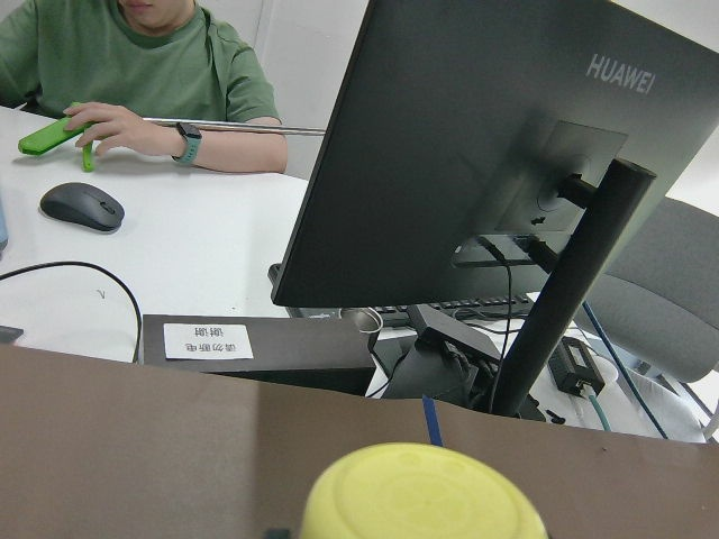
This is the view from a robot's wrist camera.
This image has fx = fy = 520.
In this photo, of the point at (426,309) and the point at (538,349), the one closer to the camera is the point at (538,349).
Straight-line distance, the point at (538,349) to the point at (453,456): 424 mm.
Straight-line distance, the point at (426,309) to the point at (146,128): 564 mm.
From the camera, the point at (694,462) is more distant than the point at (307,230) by 86 mm.
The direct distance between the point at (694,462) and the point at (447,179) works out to 377 mm.
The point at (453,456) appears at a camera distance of 148 mm.
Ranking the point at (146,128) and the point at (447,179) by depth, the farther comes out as the point at (146,128).
